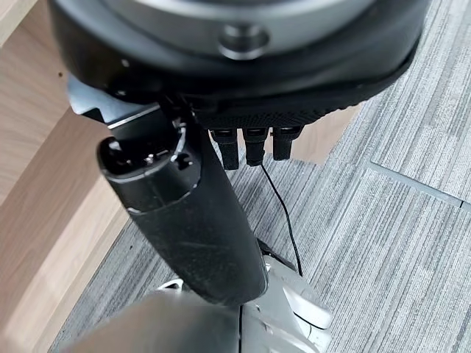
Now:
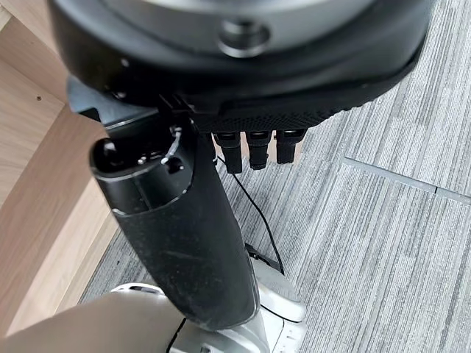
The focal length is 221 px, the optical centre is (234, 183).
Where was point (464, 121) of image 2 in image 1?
out of view
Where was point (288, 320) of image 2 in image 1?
[314, 326]
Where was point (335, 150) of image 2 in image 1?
[361, 153]
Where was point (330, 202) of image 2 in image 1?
[351, 207]
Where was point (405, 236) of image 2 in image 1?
[426, 249]
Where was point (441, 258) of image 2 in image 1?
[459, 274]
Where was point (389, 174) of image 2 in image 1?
[415, 184]
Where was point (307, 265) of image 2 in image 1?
[322, 268]
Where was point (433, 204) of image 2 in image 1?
[457, 219]
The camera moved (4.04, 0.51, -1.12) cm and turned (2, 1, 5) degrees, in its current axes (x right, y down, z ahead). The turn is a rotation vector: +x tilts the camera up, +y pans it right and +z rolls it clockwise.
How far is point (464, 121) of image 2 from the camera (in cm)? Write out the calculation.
Same point in image 1: out of view, so can't triangulate
Depth ≈ 55.7 cm
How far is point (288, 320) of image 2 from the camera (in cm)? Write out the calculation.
Same point in image 1: (314, 326)
Lens distortion: small
Without the rotation = (314, 326) rotated by (-2, -1, -5) degrees = (324, 329)
Disparity in x = 324 − 288 = 36 px
Pixels from centre = 324 − 234 = 90 px
Depth = (focal length × move right − pixels from centre × move ahead) ÷ disparity = (221 × 4.04 − 90 × (-1.12)) ÷ 36 = (892.84 − (-100.8)) ÷ 36 = 993.64 ÷ 36 = 27.6 cm
